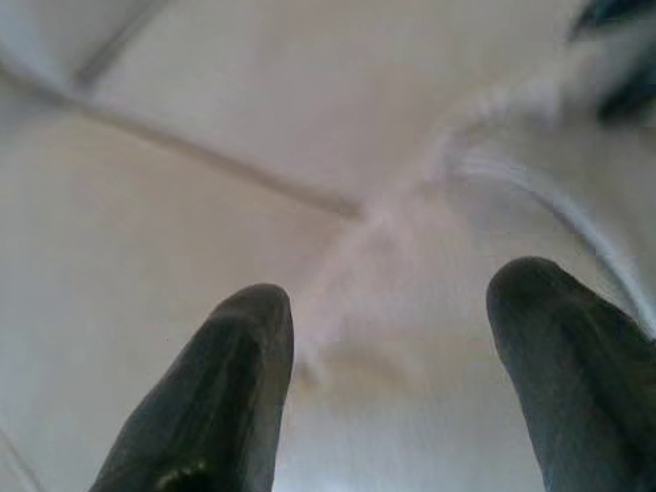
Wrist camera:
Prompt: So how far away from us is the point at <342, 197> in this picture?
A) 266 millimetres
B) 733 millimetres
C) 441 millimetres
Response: C)

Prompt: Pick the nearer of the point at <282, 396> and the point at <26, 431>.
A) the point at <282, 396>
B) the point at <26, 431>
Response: A)

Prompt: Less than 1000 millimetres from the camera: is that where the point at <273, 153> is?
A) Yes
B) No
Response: A)

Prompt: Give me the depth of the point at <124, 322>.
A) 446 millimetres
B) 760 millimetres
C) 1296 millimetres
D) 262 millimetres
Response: A)

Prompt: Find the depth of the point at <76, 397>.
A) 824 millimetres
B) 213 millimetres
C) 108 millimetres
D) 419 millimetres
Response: D)

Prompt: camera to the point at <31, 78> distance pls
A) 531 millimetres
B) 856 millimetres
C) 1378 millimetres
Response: B)

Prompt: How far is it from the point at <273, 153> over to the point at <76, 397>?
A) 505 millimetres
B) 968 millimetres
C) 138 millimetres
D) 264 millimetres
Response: D)

